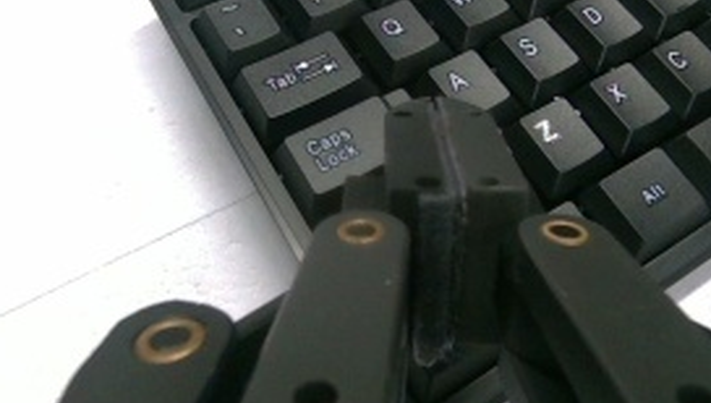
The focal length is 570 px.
Taking depth into account, the keyboard at (620, 32) and the point at (77, 176) are 124 millimeters apart.
Judging by eye, the point at (633, 299) is 58 millimeters from the camera.
The distance from the camera to the keyboard at (620, 32) is 122 millimeters.
Between the point at (639, 228) and the point at (592, 283), the greater distance from the camera belongs to the point at (639, 228).
The distance from the camera to the point at (633, 163) is 109 millimeters.
